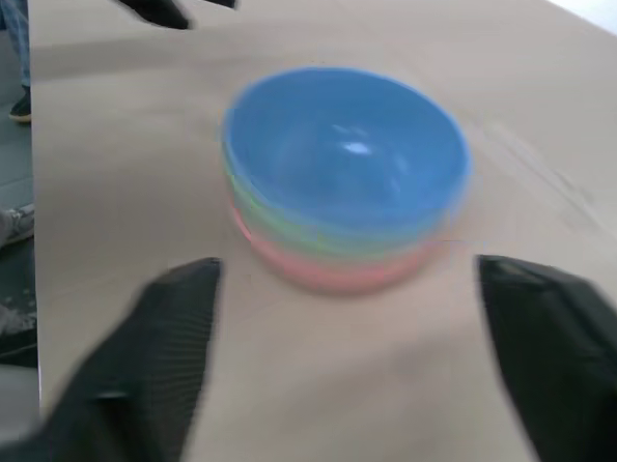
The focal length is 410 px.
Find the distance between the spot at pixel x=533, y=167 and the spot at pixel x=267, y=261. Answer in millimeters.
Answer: The distance is about 263 mm.
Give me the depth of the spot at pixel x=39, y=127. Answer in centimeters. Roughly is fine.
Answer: Roughly 34 cm from the viewpoint.
